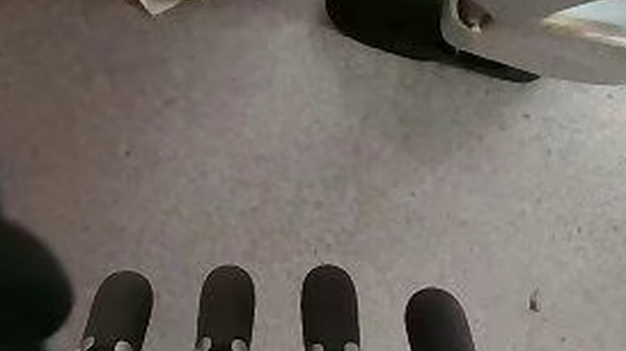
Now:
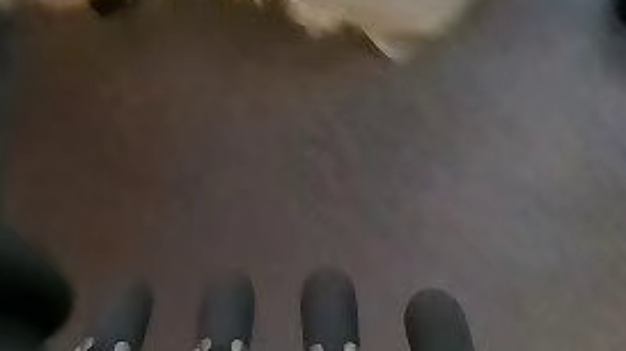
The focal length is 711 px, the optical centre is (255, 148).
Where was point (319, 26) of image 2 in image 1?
out of view
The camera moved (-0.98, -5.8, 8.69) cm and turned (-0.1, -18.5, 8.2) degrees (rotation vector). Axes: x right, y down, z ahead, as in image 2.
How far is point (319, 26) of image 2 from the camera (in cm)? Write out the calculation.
Match in image 1: out of view, so can't triangulate
Depth ≈ 65.8 cm
